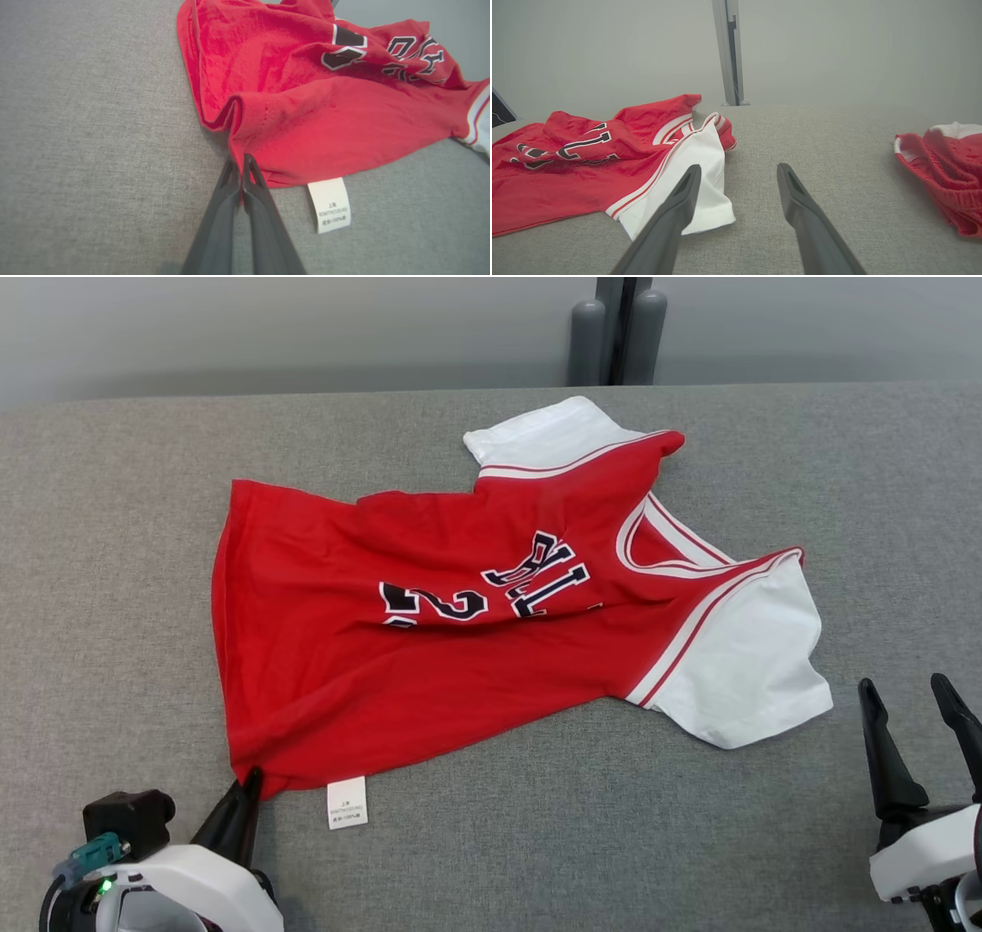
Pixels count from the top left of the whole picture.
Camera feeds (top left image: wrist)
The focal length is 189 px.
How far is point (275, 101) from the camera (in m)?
0.100
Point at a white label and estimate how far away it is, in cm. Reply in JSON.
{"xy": [331, 204], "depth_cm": 12.1}
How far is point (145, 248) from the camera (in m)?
0.091
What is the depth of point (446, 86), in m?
0.214
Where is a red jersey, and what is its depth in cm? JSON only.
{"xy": [325, 115], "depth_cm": 15.4}
